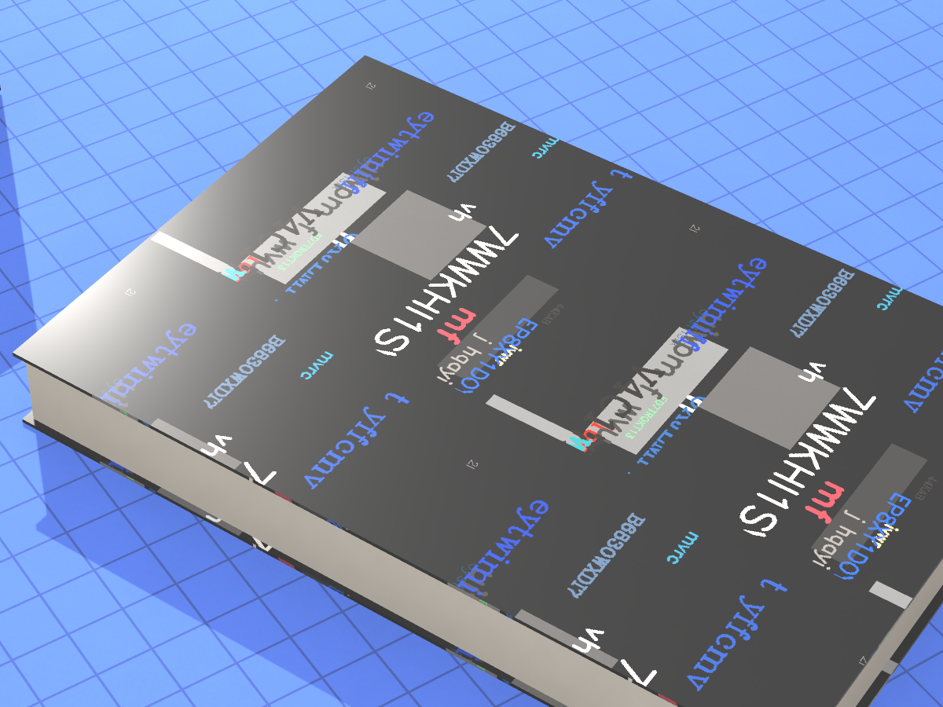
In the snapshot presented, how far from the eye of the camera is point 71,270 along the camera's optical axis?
58.7cm

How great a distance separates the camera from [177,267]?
55.7cm

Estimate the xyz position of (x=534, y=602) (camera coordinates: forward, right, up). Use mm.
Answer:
(489, 12, -49)

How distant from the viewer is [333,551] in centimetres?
51.2

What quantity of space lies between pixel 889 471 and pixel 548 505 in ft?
0.234

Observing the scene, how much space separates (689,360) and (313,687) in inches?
4.31

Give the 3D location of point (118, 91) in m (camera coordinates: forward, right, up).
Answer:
(0.636, -0.090, 0.067)

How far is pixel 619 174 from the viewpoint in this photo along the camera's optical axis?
1.914 feet

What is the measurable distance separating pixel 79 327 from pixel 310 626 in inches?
3.40

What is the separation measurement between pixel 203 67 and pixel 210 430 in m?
0.154

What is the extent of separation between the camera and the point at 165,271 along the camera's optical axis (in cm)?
55.6

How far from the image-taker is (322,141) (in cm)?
59.0

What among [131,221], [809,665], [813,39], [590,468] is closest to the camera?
[809,665]

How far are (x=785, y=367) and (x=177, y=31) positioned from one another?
20.5cm

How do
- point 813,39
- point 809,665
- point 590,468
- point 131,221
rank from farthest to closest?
point 813,39, point 131,221, point 590,468, point 809,665

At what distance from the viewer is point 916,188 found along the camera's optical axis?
0.615 meters

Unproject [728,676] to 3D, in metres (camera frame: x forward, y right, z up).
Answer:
(0.476, 0.049, -0.062)

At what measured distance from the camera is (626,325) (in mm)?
546

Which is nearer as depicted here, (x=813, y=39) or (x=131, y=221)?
(x=131, y=221)

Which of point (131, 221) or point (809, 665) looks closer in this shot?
point (809, 665)

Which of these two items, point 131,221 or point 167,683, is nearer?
point 167,683

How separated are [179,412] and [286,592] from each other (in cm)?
4.4

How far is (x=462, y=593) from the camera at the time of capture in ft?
1.620
